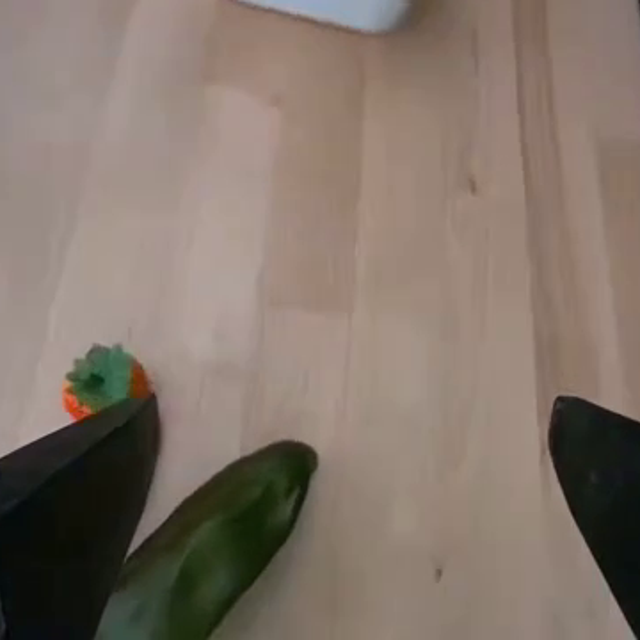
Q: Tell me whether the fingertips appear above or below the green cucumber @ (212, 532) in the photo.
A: above
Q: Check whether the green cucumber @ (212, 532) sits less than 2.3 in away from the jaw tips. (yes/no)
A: no
